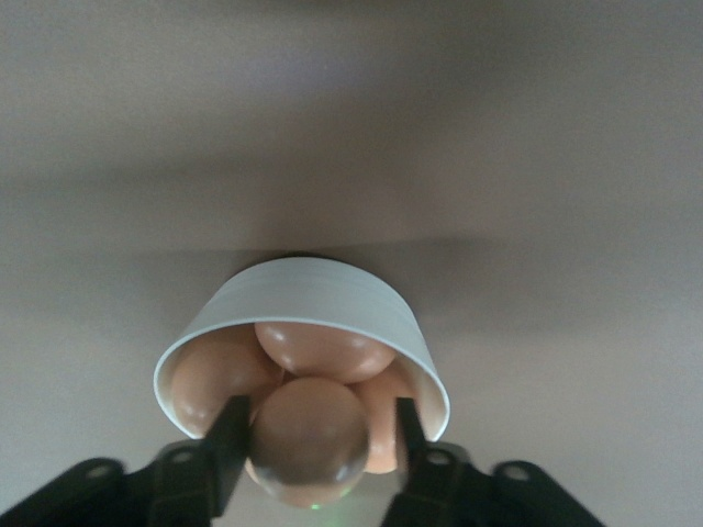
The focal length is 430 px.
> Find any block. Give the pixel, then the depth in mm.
block not visible
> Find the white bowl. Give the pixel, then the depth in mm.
[302, 294], 148 millimeters
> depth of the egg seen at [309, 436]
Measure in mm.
137 millimeters
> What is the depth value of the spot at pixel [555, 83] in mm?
128 millimeters
